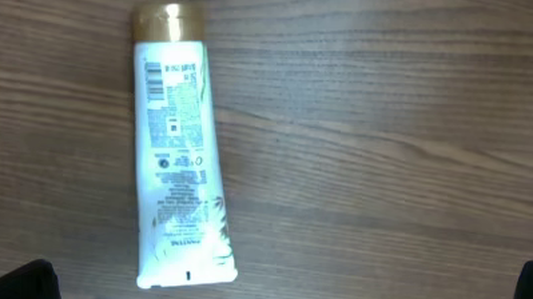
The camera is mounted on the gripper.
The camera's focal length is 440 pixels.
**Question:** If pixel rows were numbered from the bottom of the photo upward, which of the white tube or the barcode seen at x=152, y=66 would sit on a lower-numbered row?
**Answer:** the white tube

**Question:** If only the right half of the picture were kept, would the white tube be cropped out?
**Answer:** yes

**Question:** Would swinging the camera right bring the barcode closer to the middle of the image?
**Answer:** no

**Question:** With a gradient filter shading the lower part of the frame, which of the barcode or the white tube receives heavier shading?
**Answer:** the white tube

